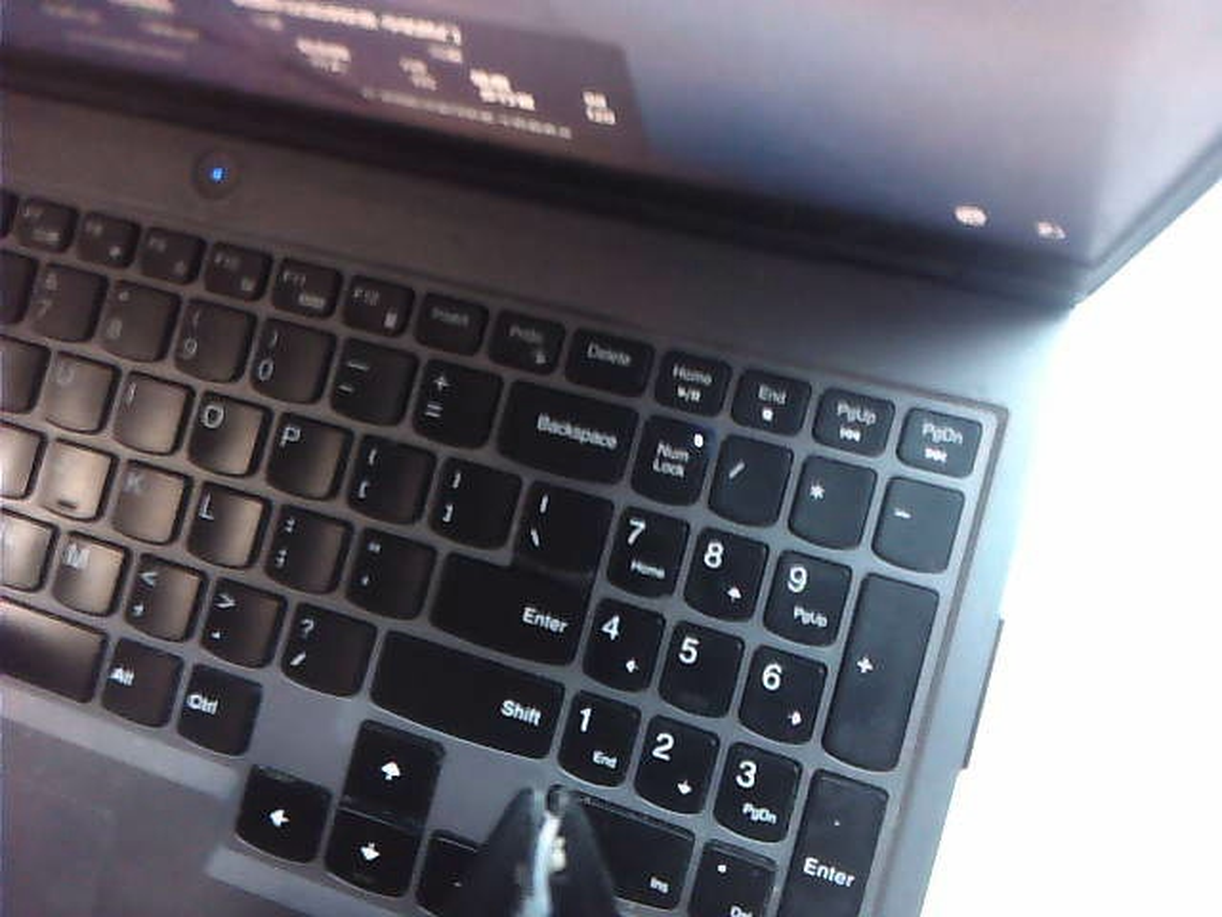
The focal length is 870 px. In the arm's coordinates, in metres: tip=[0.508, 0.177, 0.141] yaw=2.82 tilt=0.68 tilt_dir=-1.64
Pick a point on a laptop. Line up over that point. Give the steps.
Laptop: at (520, 392)
Going straight down, the gripper lands at: (655, 691)
Error right in the picture: about -0.028 m
Error up in the picture: about 0.058 m
Picture right, in the arm's axes = (cos(yaw), sin(yaw)) = (cos(2.82), sin(2.82)) = (-0.949, 0.316)
Picture up, in the arm's axes = (-sin(yaw), cos(yaw)) = (-0.316, -0.949)
Move = error right * picture right + error up * picture up = -0.028 * (-0.949, 0.316) + 0.058 * (-0.316, -0.949) = (0.008, -0.064) m
Target = tip + move = (0.508, 0.177) + (0.008, -0.064) = (0.516, 0.113) m
Length of the move = sqrt(0.008^2 + (-0.064)^2) = 0.064 m
Already lined up (within 0.02 m)? 0.064 >= 0.02, so no
